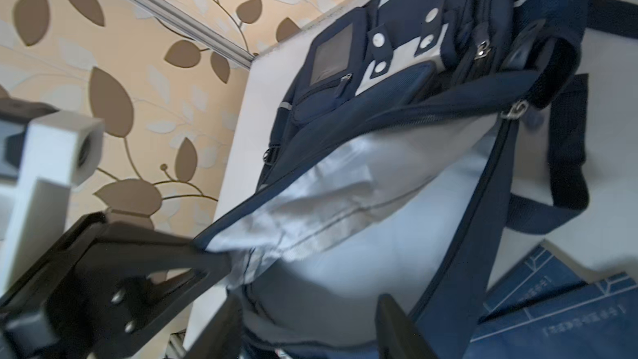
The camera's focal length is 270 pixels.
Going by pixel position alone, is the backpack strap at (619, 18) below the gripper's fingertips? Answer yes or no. no
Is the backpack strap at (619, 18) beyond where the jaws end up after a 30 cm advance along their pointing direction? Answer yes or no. no
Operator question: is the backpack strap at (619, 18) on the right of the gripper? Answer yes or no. yes
